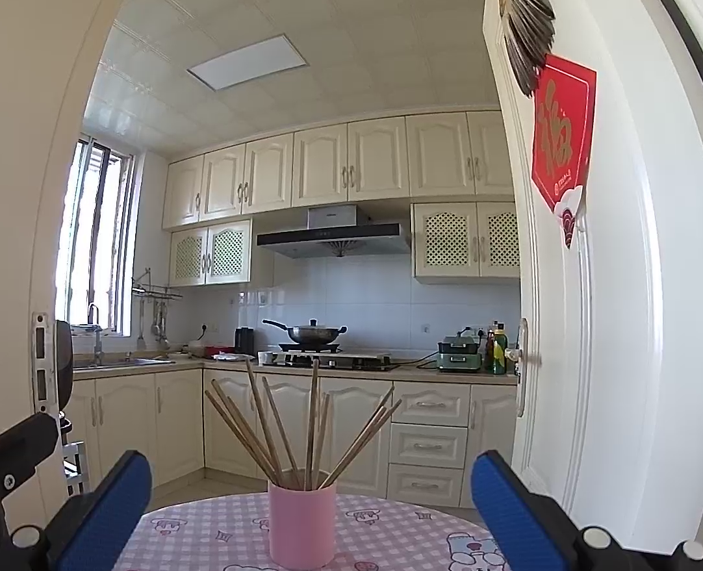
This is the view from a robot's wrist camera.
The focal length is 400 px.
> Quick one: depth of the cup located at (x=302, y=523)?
0.38 m
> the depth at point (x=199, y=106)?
2.16 m
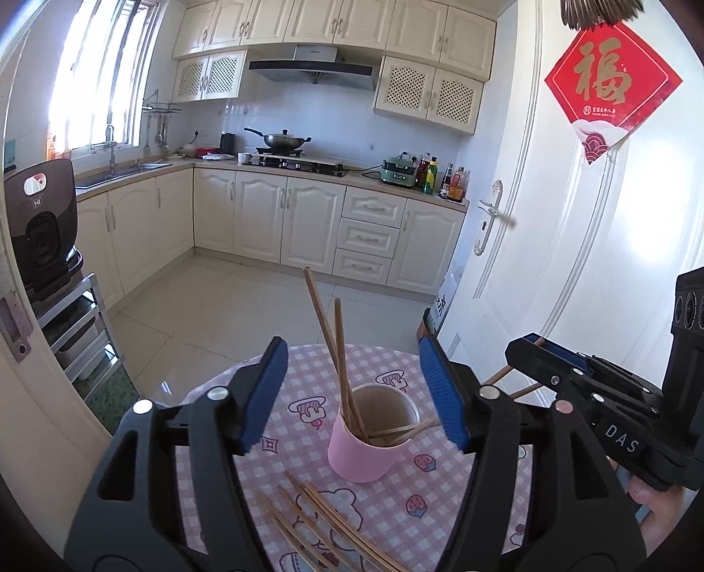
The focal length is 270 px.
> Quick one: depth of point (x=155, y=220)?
1.42 m
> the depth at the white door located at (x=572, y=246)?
0.42 m
